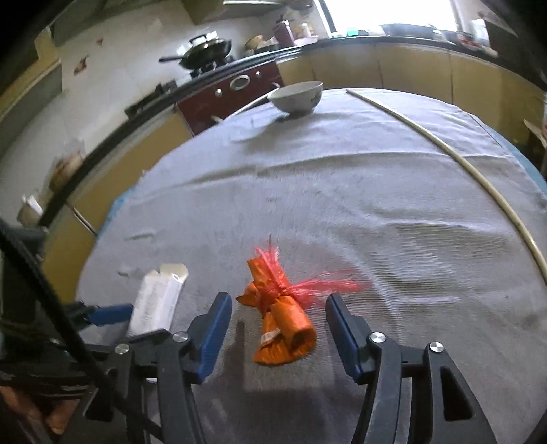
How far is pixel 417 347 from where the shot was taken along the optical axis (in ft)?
0.311

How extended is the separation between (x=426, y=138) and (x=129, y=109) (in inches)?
38.41

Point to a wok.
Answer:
(204, 49)

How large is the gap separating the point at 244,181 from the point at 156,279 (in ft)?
0.541

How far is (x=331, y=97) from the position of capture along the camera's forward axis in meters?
0.407

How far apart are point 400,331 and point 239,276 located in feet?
0.430

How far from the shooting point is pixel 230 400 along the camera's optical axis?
11.1 centimetres

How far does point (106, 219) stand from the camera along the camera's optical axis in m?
0.404

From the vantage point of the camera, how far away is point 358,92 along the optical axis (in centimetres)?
39.6

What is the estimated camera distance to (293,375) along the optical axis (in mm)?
113

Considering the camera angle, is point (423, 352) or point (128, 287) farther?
point (128, 287)

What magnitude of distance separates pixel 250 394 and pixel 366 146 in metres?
0.287

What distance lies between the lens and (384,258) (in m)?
0.140

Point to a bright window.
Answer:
(386, 13)

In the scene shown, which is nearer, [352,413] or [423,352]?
[423,352]

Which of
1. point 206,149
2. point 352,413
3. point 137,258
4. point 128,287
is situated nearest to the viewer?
point 352,413

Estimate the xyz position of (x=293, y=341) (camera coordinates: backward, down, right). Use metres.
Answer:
(-0.112, 0.058, 0.010)

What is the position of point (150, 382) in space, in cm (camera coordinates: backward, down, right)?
(-13.2, 12.8, -11.4)

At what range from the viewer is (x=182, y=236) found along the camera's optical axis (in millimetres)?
242
